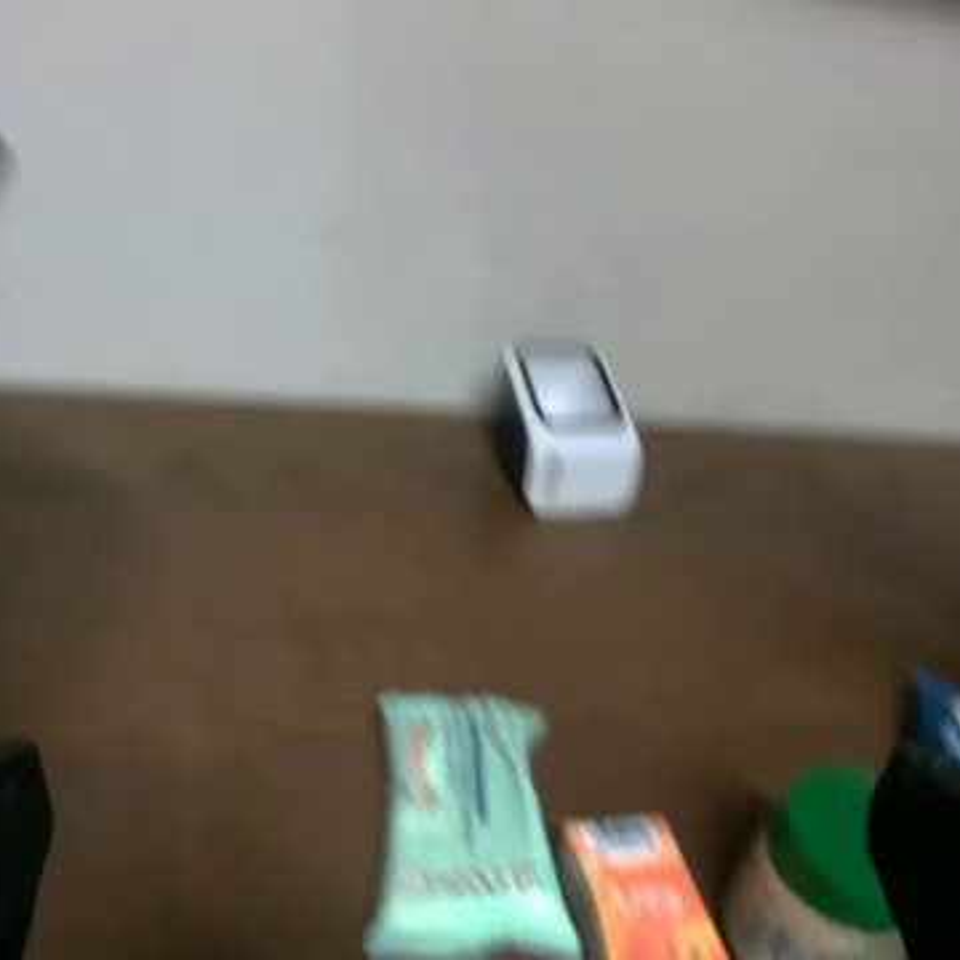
Q1. For alignment with the jar at pixel 806,902, would you move the gripper left or right?
A1. right

Q2. in my own camera frame should I move up or down so I'm pointing straight at the pale green translucent plastic pouch at pixel 468,905
A2. down

Q3. Tell me how much farther the gripper must advance to line up with the pale green translucent plastic pouch at pixel 468,905. (Unit: inches) Round it. Spell it out.
A3. seven inches

Q4. How far away from the viewer does the jar at pixel 806,902 sit in inches? Round it. Spell it out.
A4. thirteen inches

